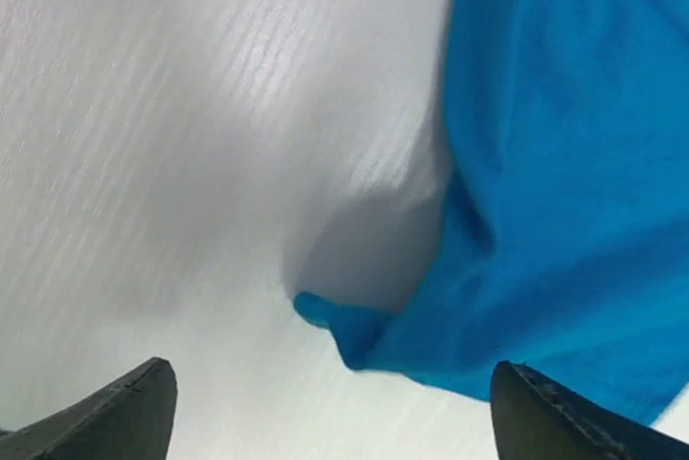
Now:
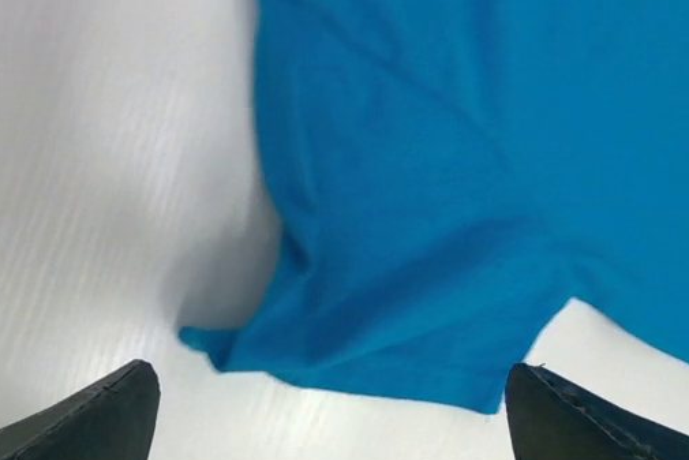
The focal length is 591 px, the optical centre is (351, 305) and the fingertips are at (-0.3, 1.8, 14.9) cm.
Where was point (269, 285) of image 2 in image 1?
[430, 263]
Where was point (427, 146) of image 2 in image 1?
[656, 109]
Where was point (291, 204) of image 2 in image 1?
[479, 158]
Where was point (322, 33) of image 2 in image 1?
out of view
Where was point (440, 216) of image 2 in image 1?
[643, 203]
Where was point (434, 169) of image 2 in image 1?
[655, 142]
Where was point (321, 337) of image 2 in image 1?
[472, 338]
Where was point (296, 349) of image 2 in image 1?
[442, 348]
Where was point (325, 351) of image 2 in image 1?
[474, 356]
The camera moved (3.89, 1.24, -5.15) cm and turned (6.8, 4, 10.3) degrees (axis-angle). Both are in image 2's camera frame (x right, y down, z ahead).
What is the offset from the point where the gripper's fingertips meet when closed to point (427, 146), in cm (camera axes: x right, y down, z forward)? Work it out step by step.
In image 1: (656, 109)
Lens distortion: small
Without the rotation = (656, 109) rotated by (-6.8, -4, -10.3) degrees = (565, 145)
Parallax in x = 565 - 427 = 138 px
Pixels from centre = 565 - 351 = 214 px
Depth = (focal length * move right - pixels from centre * move ahead) / parallax = (591 * 3.89 - 214 * (-5.15)) / 138 = (2298.99 - (-1102.1)) / 138 = 3401.09 / 138 = 24.6 cm
Right of the camera = (x - centre x) * depth / focal length = (427 - 351) * 24.6 / 591 = 3.2 cm
Down from the camera = (y - centre y) * depth / focal length = (146 - 305) * 24.6 / 591 = -6.6 cm
From the fingertips = (right, down, depth) - fingertips = (3.2, -6.6, 24.6) - (-0.3, 1.8, 14.9) = (3.5, -8.4, 9.7) cm
Would closing now pinch that exact spot? no
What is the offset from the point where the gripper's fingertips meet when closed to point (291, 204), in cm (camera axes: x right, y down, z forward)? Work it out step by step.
In image 1: (479, 158)
Lens distortion: small
Without the rotation = (479, 158) rotated by (-6.8, -4, -10.3) degrees = (413, 216)
Parallax in x = 413 - 291 = 122 px
Pixels from centre = 413 - 351 = 62 px
Depth = (focal length * move right - pixels from centre * move ahead) / parallax = (591 * 3.89 - 62 * (-5.15)) / 122 = (2298.99 - (-319.3)) / 122 = 2618.29 / 122 = 21.5 cm
Right of the camera = (x - centre x) * depth / focal length = (291 - 351) * 21.5 / 591 = -2.2 cm
Down from the camera = (y - centre y) * depth / focal length = (204 - 305) * 21.5 / 591 = -3.7 cm
From the fingertips = (right, down, depth) - fingertips = (-2.2, -3.7, 21.5) - (-0.3, 1.8, 14.9) = (-1.9, -5.5, 6.6) cm
Would closing now pinch that exact spot? no
